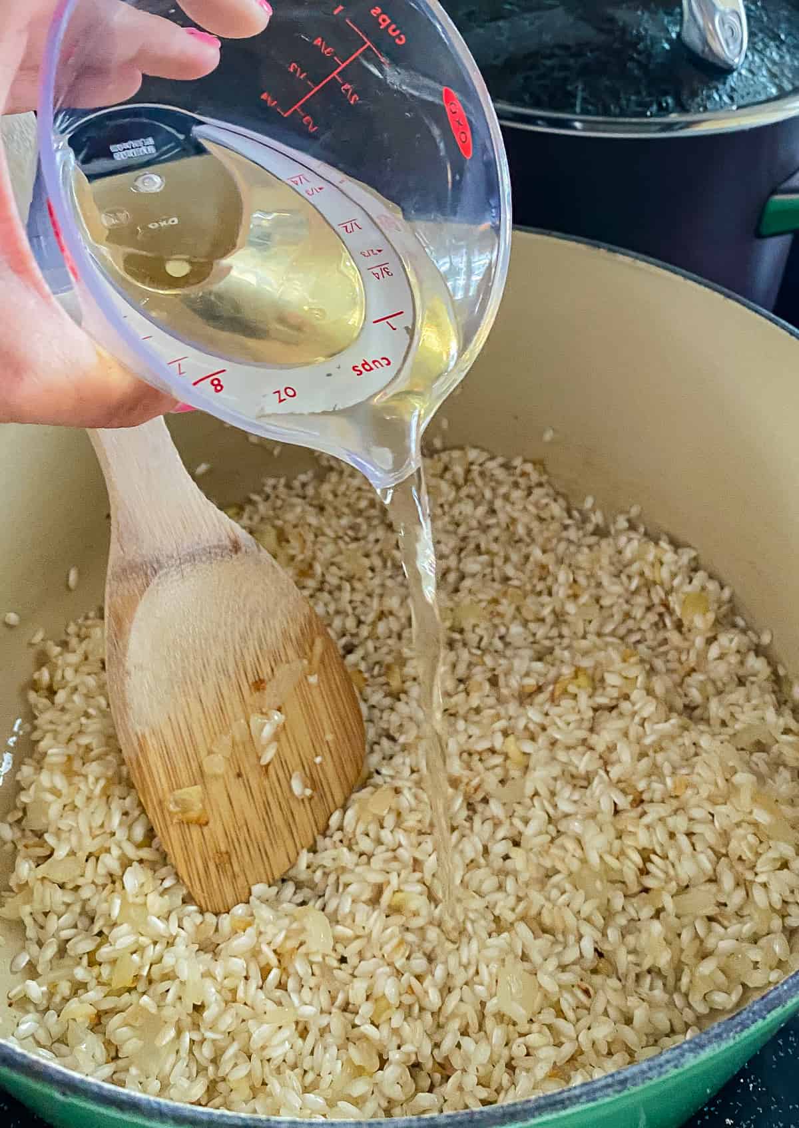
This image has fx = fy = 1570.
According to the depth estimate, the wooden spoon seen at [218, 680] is 42 centimeters from the camera.
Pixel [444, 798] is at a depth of 41 centimeters.
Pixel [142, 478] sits 40 centimeters from the camera.
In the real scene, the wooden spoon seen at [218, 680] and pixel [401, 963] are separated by 9 centimeters, point to point.
